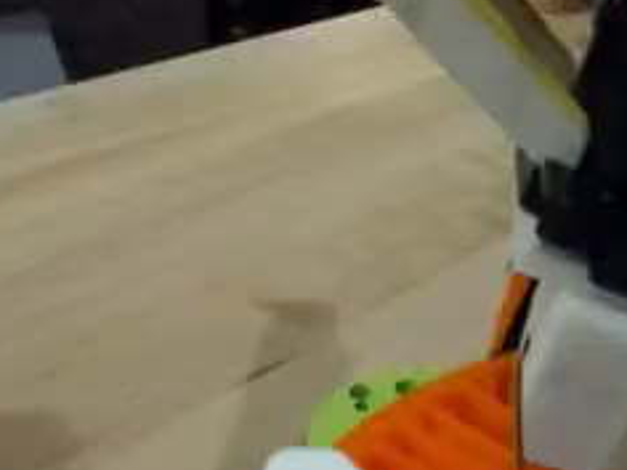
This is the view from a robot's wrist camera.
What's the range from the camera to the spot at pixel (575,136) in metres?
0.256 m.
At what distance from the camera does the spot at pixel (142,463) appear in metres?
0.392 m.
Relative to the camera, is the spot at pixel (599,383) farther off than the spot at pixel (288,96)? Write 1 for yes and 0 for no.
0
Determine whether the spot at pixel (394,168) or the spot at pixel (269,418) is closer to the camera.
The spot at pixel (269,418).
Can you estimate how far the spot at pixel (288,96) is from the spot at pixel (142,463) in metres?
0.365 m.
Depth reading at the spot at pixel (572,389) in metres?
0.271 m.
